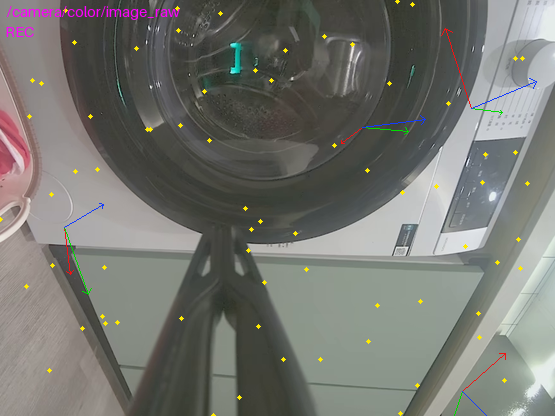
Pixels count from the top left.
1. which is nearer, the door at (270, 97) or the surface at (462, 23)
the surface at (462, 23)
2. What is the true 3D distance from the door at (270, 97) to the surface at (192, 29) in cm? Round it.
roughly 14 centimetres
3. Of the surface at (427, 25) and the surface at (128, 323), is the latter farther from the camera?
yep
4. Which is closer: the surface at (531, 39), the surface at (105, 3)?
the surface at (105, 3)
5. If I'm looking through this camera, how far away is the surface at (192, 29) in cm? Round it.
roughly 42 centimetres
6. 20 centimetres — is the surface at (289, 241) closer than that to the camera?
nope
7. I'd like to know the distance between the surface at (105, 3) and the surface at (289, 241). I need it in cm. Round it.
roughly 40 centimetres
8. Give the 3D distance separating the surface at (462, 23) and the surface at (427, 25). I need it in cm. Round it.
roughly 3 centimetres
